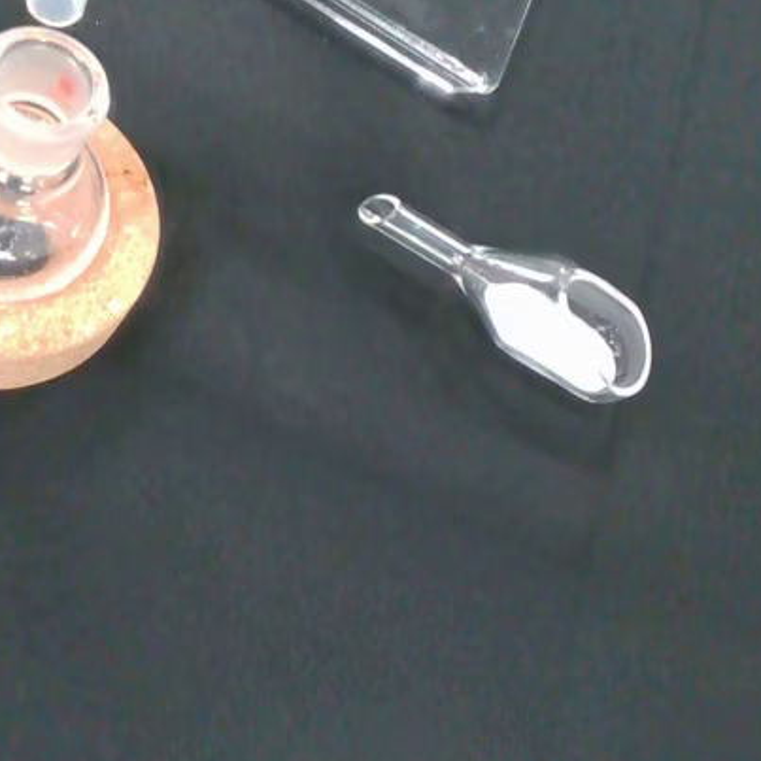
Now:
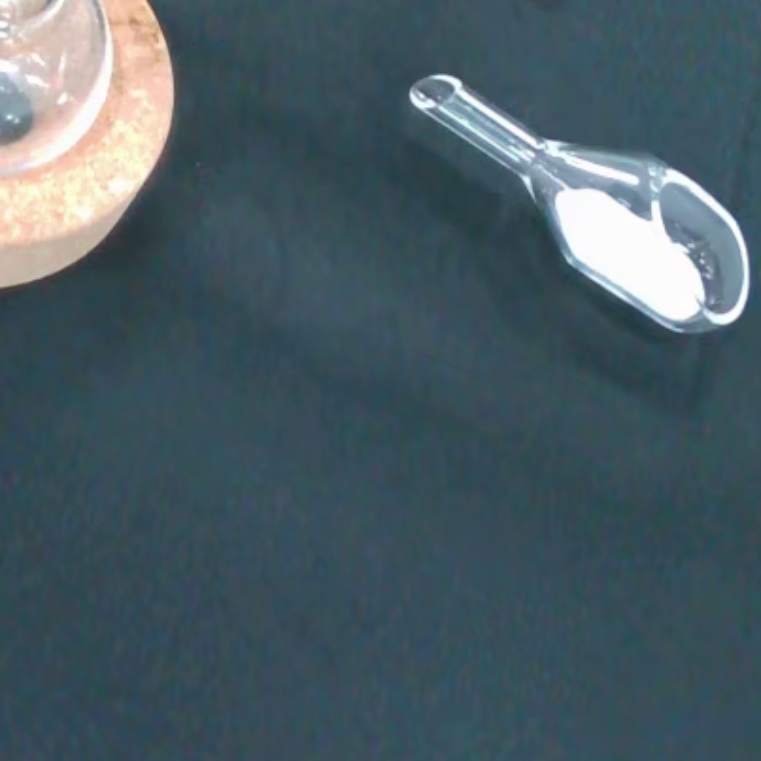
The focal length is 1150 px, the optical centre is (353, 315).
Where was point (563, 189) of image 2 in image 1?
[489, 285]
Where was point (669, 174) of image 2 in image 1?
[577, 273]
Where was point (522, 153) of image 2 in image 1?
[453, 257]
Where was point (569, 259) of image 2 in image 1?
[498, 343]
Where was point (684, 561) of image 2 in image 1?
[600, 597]
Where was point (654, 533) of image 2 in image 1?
[573, 574]
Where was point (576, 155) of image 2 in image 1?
[498, 258]
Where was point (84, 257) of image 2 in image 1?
[89, 359]
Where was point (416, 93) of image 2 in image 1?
[364, 210]
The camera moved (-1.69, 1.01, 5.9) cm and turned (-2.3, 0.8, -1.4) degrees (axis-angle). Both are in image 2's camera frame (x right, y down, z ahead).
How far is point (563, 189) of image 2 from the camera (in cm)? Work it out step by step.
In image 1: (489, 285)
Lens distortion: small
With the camera's turn undone = (489, 285) rotated by (2.3, -0.8, 1.4) degrees = (474, 242)
Shift in x = 474 − 563 = -89 px
Pixels from centre = 474 − 353 = 121 px
Depth = (focal length × move right − pixels from centre × move ahead) ÷ shift = (1150 × (-1.69) − 121 × 5.9) ÷ (-89) = (-1943.5 − 713.9) ÷ (-89) = -2657.4 ÷ (-89) = 29.9 cm
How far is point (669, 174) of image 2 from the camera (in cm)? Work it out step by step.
In image 1: (577, 273)
Lens distortion: small
With the camera's turn undone = (577, 273) rotated by (2.3, -0.8, 1.4) degrees = (562, 232)
Shift in x = 562 − 669 = -107 px
Pixels from centre = 562 − 353 = 209 px
Depth = (focal length × move right − pixels from centre × move ahead) ÷ shift = (1150 × (-1.69) − 209 × 5.9) ÷ (-107) = (-1943.5 − 1233.1) ÷ (-107) = -3176.6 ÷ (-107) = 29.7 cm
